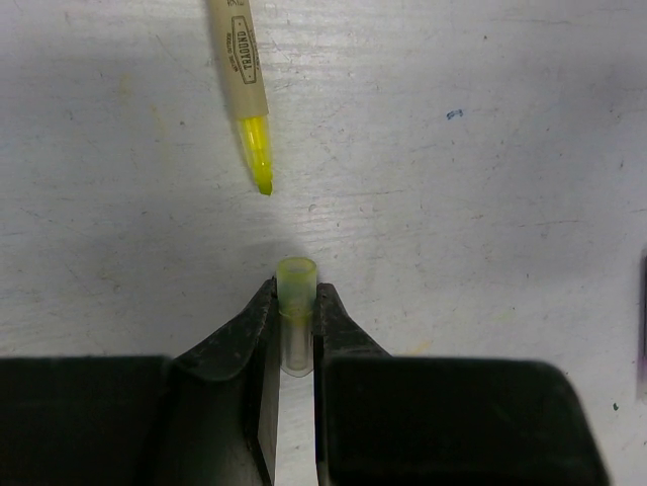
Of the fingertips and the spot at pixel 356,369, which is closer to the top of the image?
the fingertips
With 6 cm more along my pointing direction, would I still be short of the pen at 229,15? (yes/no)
no
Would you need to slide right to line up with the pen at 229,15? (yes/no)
no
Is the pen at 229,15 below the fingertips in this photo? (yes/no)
no
